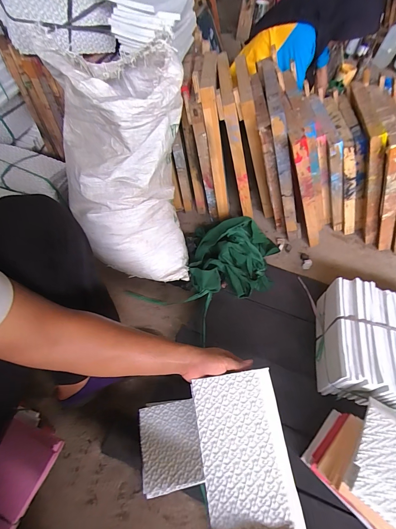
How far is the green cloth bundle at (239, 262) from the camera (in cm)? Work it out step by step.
Endpoints: (192, 253), (278, 252)
Actual size ≈ 28.9 cm
Size in pixels = √((278 - 192)² + (253 - 252)²) = 86 px
Focal length ≈ 280 px
Depth = focal length · actual size / size in pixels = 280 · 28.9 / 86 = 94.1 cm
